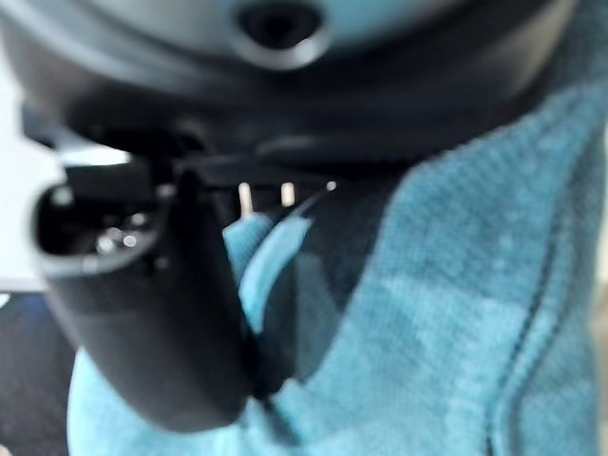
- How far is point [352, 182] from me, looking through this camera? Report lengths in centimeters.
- roughly 7.5 cm
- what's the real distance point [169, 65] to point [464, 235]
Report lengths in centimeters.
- roughly 6.8 cm
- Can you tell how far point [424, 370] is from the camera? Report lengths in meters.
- roughly 0.076 m
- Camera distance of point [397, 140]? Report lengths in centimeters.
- roughly 6.0 cm
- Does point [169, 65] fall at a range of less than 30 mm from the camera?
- no
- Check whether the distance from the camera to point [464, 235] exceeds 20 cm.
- no
